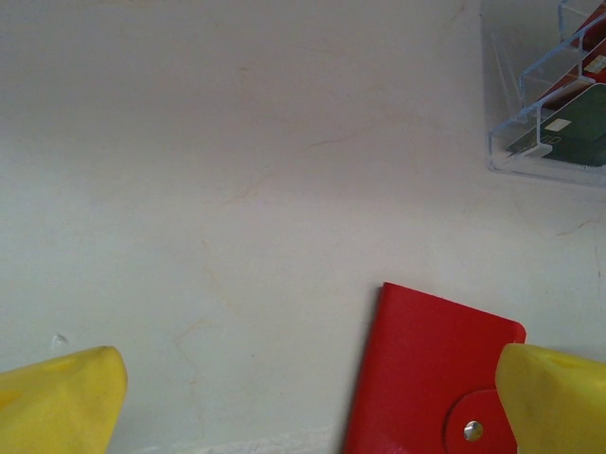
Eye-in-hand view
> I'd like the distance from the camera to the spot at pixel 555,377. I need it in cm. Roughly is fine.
7
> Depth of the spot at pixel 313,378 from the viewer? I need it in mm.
163
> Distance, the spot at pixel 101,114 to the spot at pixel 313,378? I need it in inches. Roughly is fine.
5
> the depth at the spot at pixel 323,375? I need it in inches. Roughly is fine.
6
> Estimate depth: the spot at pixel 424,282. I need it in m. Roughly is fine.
0.19
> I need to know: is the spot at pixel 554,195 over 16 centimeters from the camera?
yes
